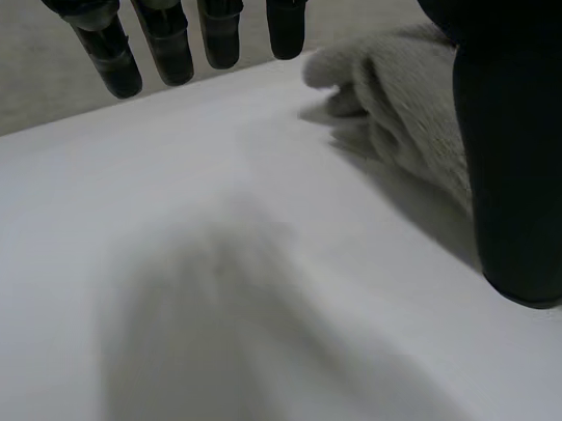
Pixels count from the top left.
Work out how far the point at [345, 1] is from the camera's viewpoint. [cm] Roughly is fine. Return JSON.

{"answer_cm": 75}

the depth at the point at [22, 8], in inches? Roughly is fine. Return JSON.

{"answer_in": 22}

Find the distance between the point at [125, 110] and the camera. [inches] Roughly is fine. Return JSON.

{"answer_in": 24}

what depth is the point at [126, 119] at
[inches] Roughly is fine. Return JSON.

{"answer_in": 22}

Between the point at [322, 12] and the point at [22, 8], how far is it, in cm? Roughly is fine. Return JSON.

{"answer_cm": 47}

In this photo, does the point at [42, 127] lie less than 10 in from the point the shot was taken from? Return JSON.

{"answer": false}

